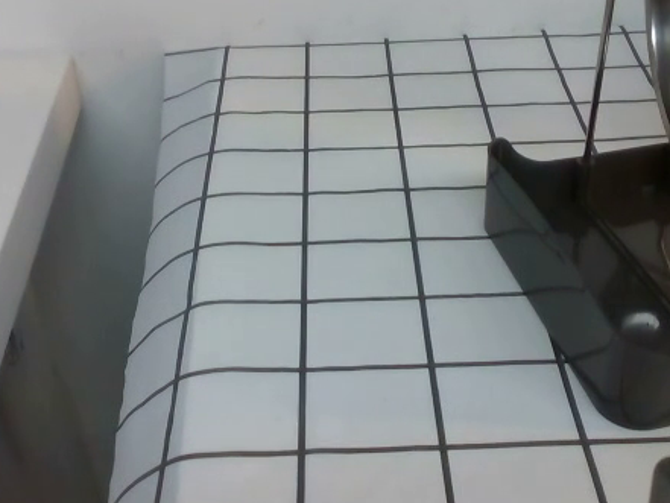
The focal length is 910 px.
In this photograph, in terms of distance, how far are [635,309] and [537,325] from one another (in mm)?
51

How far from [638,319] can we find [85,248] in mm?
468

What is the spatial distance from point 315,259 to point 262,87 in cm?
18.9

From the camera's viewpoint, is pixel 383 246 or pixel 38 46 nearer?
pixel 383 246

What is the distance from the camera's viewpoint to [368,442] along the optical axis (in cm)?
35.6

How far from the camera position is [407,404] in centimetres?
37.1

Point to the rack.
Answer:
(594, 281)

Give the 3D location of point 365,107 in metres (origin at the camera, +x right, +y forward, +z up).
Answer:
(0.019, 0.574, 0.090)

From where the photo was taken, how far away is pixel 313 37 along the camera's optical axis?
2.122 ft

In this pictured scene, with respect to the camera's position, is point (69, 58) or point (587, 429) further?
point (69, 58)

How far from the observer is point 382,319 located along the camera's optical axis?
16.27 inches

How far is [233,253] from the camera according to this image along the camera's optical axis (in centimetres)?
45.9

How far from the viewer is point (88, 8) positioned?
2.052ft

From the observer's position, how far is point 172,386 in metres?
0.393

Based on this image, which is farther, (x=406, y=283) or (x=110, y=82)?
(x=110, y=82)

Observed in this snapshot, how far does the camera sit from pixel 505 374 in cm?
38.3

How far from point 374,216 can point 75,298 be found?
1.228 feet

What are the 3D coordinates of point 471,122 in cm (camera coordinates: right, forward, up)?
(8.2, 55.4, 7.8)
